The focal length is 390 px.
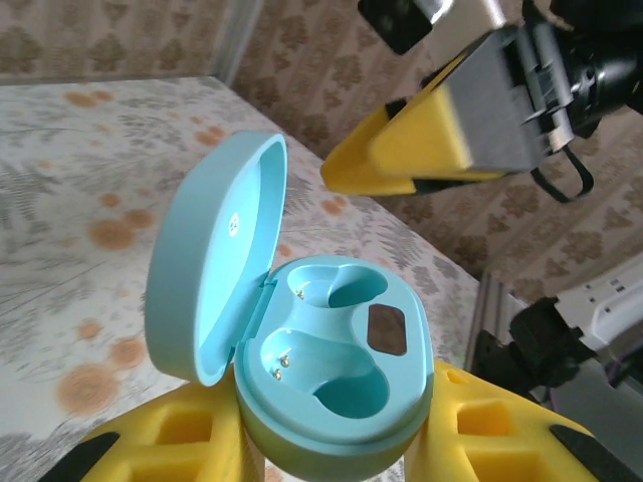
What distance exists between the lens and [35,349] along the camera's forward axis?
303mm

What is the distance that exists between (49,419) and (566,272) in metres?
0.817

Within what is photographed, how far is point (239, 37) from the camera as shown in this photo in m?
0.835

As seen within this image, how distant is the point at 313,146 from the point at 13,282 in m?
0.648

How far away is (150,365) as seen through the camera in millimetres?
338

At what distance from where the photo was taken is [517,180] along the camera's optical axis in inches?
28.50

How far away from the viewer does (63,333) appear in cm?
32.1

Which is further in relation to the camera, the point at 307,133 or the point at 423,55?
the point at 307,133

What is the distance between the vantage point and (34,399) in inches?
11.04

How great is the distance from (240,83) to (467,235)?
0.608 meters

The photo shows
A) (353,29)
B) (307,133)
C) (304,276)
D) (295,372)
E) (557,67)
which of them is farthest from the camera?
(307,133)

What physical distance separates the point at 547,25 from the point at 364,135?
0.337ft

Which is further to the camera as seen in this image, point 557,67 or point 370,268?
point 557,67

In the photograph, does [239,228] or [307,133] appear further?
[307,133]

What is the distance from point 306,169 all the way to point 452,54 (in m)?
0.541

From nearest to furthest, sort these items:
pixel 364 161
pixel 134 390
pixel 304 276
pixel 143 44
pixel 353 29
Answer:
1. pixel 304 276
2. pixel 364 161
3. pixel 134 390
4. pixel 143 44
5. pixel 353 29

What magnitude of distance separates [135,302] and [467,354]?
1.499 ft

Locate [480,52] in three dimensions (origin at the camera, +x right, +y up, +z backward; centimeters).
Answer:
(6.3, 7.7, -15.7)

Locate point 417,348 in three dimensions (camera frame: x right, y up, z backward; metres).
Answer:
(0.019, -0.022, -0.080)

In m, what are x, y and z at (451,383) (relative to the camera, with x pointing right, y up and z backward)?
(0.025, -0.027, -0.076)

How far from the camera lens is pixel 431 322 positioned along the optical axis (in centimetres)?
58.9

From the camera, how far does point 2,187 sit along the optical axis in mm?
390

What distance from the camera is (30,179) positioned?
0.415 meters
